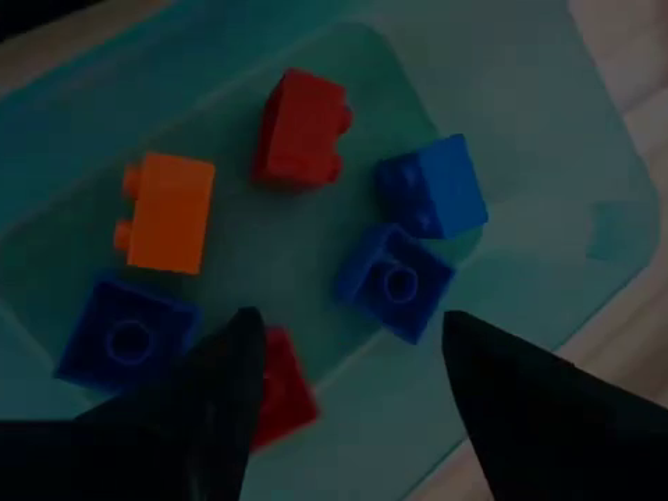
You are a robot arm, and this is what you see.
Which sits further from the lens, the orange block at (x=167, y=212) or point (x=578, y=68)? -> point (x=578, y=68)
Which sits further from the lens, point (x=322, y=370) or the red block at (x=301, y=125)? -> point (x=322, y=370)
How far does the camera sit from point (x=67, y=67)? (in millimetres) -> ~140 mm
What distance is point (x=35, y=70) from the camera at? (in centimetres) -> ~13.7 cm
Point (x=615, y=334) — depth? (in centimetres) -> ~22.4 cm
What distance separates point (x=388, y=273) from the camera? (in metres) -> ~0.155 m
